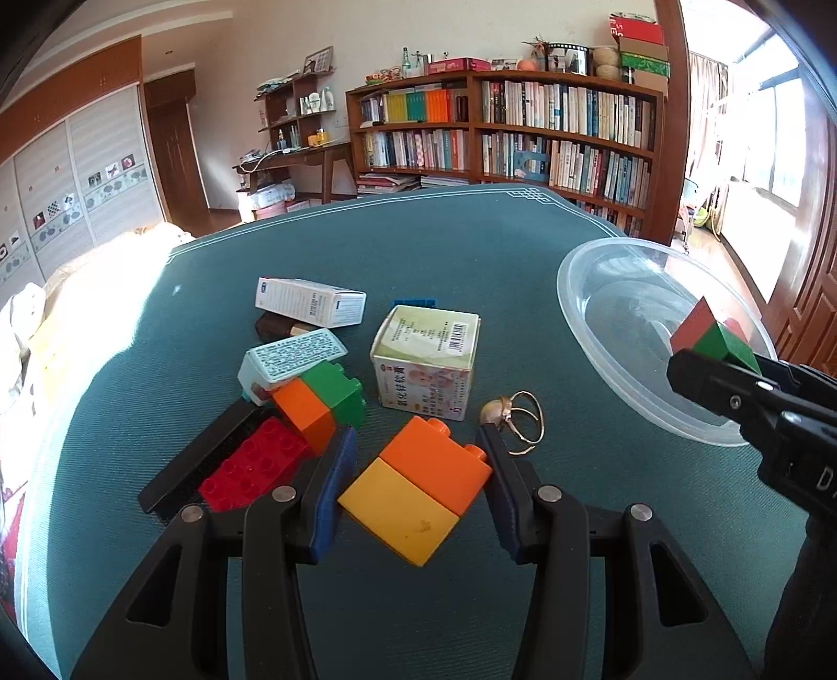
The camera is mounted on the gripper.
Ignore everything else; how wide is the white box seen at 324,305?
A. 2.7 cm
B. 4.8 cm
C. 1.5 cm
A.
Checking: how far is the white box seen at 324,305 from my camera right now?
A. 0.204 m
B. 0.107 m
A.
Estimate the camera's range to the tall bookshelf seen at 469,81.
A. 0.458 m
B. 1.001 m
B.
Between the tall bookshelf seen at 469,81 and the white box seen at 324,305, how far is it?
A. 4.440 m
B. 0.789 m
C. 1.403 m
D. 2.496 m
C.
